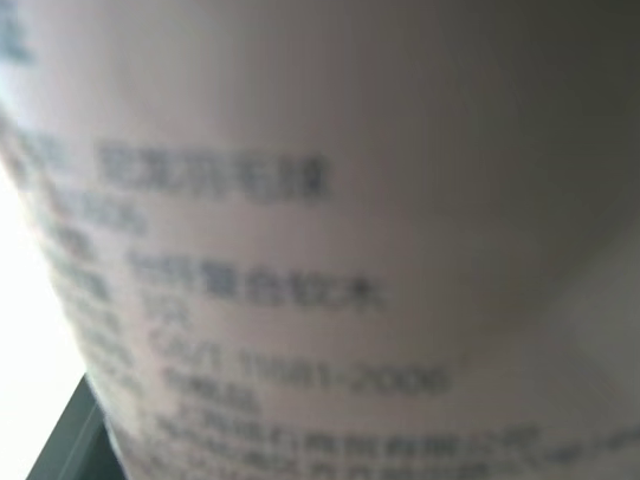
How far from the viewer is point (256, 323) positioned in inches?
2.15

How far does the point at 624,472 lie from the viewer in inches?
2.47

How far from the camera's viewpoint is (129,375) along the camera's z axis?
66mm

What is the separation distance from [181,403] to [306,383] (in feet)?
0.07

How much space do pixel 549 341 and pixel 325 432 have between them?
1.18 inches

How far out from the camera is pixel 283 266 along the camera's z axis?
0.165 ft

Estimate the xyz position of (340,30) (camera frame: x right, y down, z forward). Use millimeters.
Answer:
(2, -18, 41)

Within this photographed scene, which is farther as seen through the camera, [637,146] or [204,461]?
[204,461]

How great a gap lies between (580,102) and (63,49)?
51 mm

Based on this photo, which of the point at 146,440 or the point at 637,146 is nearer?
the point at 637,146

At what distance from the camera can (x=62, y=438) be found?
7.3 centimetres

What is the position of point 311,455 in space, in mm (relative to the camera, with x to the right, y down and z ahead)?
(-1, 29, 63)

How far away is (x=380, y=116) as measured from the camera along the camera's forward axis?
0.04m

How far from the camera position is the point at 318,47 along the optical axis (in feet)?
0.14

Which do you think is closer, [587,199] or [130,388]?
[587,199]

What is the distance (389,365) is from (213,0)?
42 millimetres

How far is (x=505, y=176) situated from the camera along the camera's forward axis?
45mm

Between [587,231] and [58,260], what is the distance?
0.07m

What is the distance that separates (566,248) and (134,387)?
5.9cm

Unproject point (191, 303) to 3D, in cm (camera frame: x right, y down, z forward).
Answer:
(-1.5, 0.8, 5.6)

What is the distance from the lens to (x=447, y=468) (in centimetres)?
6.1
